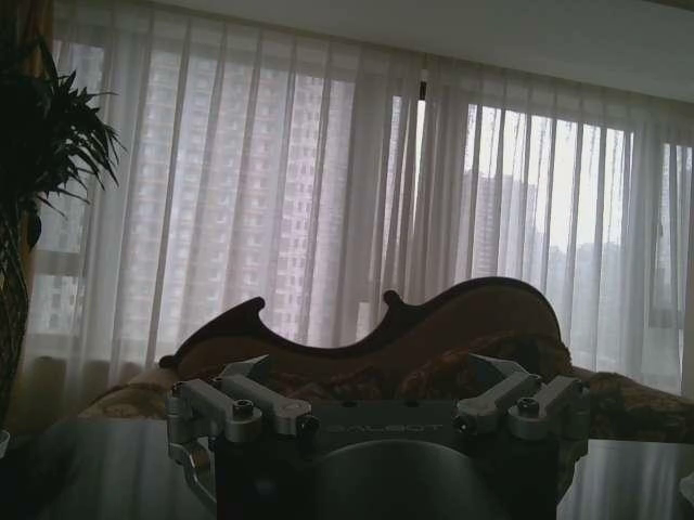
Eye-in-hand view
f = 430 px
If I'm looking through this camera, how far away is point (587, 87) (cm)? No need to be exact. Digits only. 260
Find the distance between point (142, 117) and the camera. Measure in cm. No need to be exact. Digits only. 216
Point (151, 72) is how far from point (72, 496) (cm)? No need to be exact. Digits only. 232
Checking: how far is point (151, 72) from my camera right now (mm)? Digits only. 2174
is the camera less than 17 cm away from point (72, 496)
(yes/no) No.
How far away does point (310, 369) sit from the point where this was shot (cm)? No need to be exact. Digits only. 159
